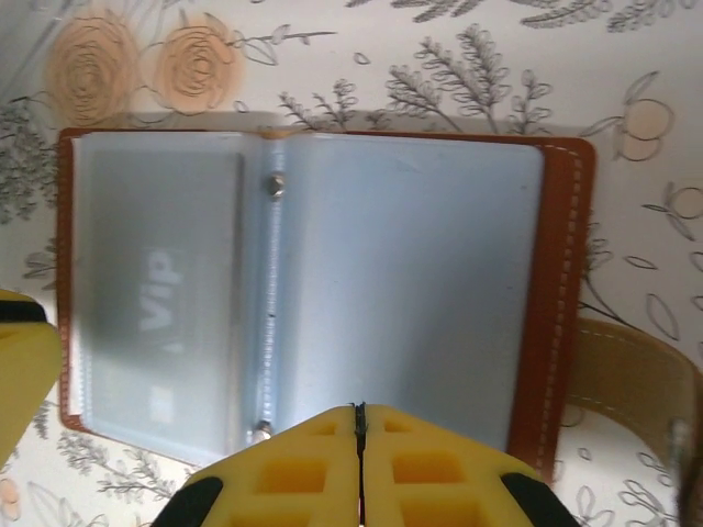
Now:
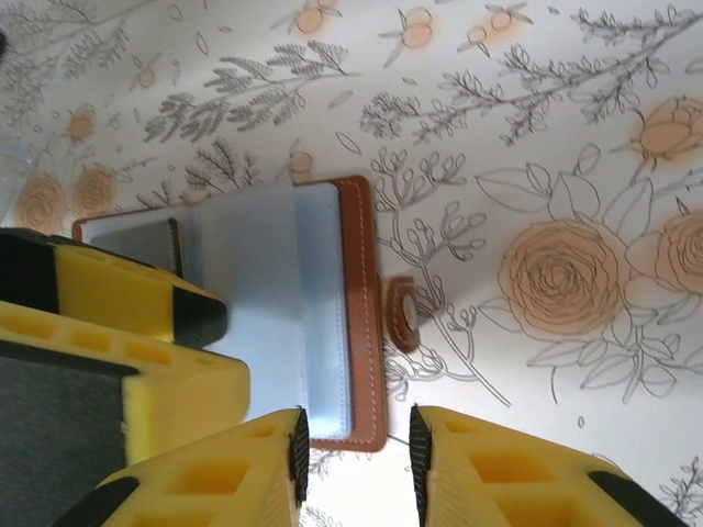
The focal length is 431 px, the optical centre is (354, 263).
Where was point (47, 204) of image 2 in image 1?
[106, 66]
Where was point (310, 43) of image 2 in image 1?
out of view
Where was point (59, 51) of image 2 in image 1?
out of view
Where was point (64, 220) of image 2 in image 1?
[133, 100]
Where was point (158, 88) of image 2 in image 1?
out of view
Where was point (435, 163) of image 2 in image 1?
out of view
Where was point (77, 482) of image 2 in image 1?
moved
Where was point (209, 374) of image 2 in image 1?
moved
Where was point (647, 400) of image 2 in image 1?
out of view
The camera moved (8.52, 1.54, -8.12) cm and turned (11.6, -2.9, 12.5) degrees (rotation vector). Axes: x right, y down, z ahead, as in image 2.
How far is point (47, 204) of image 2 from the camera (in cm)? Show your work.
In image 1: (106, 66)
Lens distortion: small
Corrected for the turn = (106, 66) rotated by (-11.6, 2.9, -12.5) degrees = (122, 217)
Parallax in x = 122 - 47 = 75 px
Pixels from centre = 122 - 354 = -232 px
Depth = (focal length * move right - pixels from centre * move ahead) / parallax = (431 * 8.52 - (-232) * (-8.12)) / 75 = (3672.12 - 1883.84) / 75 = 1788.28 / 75 = 23.8 cm
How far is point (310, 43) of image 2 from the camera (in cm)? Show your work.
In image 1: out of view, so can't triangulate
Depth by eye: about 17.8 cm
